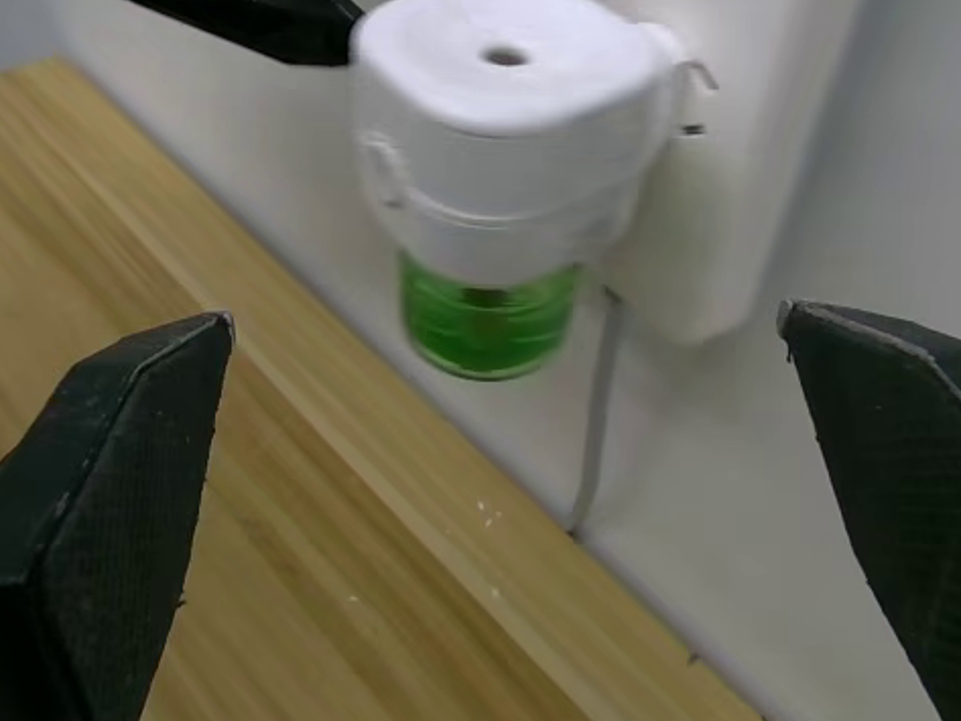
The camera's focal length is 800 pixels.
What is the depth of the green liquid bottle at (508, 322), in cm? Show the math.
Real size ≈ 4.1 cm
Edge pixels: (403, 315), (567, 327)
Size in the image = √((567 − 403)² + (327 − 315)²) = 164 px
Depth = focal length × real size ÷ size in the image = 800 × 4.1 ÷ 164 = 20.0 cm
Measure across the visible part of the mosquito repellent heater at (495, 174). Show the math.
Real size ≈ 6.8 cm
Edge pixels: (352, 110), (623, 231)
Size in the image = √((623 − 352)² + (231 − 110)²) = 297 px
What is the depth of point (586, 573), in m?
0.353
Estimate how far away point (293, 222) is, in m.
0.455
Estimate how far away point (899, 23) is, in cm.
18.0
